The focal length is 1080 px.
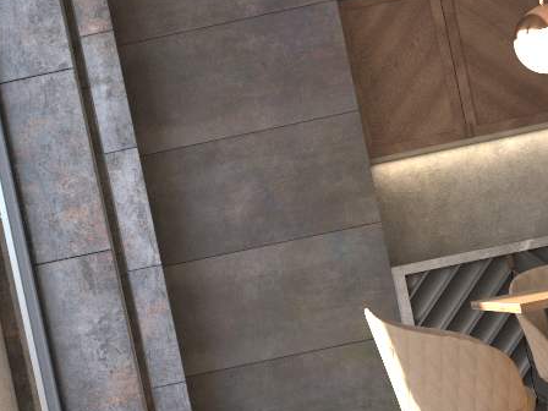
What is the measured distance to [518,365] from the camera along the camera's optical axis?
5.66 m

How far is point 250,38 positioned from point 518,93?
1.48m

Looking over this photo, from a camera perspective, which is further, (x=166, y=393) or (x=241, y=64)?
(x=241, y=64)

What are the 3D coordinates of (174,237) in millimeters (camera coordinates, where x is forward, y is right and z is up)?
(5754, -532, -174)

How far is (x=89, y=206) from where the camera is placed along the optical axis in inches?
138

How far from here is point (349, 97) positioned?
5.83m

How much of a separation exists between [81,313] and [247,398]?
2.36 m

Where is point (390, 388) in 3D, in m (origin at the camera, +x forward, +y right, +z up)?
(5.71, 0.62, -0.97)

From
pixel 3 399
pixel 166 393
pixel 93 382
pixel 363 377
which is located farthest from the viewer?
pixel 363 377

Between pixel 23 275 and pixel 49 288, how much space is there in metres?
0.10

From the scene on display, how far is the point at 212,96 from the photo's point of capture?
5817 mm

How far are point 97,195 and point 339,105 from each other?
2.53 metres

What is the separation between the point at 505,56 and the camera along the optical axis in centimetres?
601

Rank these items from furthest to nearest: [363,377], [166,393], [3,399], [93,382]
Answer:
[363,377] → [166,393] → [93,382] → [3,399]

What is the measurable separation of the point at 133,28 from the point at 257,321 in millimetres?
1686

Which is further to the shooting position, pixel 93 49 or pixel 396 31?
pixel 396 31

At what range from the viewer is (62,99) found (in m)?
3.54

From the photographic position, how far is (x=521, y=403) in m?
3.55

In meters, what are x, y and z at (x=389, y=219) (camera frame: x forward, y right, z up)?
(6.27, 0.66, -0.09)

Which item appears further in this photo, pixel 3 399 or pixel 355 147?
pixel 355 147

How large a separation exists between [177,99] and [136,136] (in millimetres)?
294

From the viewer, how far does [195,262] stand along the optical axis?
5747mm

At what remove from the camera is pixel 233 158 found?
5.80m
